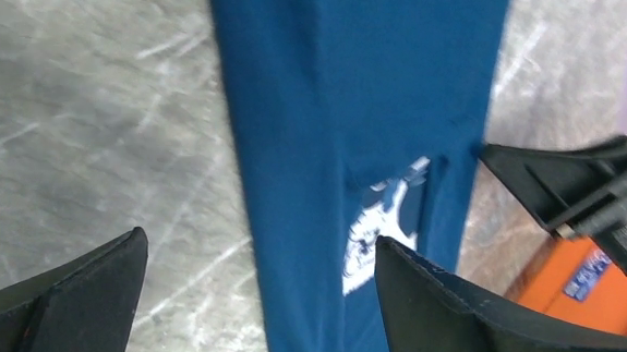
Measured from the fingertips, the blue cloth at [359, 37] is 15.1cm away.
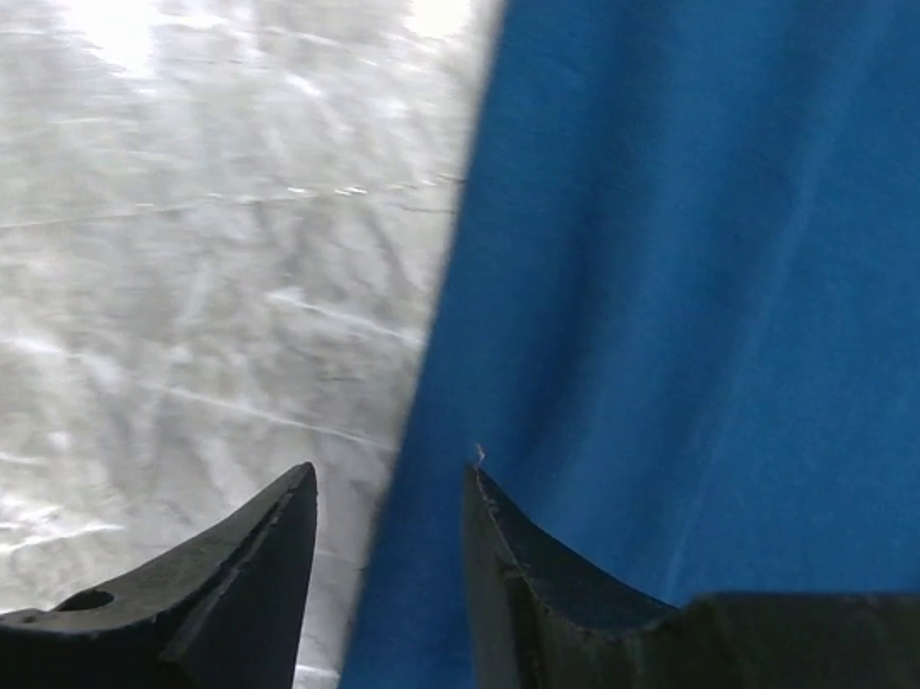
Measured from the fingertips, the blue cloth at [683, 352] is 7.8cm away.
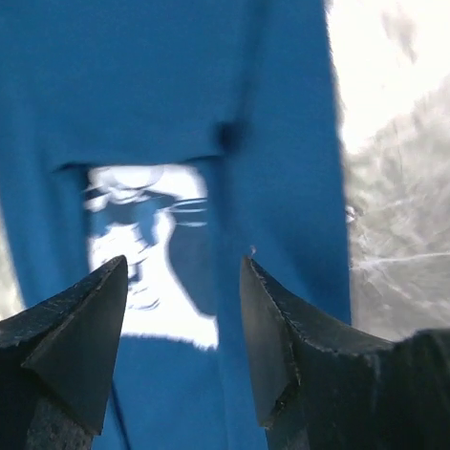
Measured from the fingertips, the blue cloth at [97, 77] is 13.4cm away.
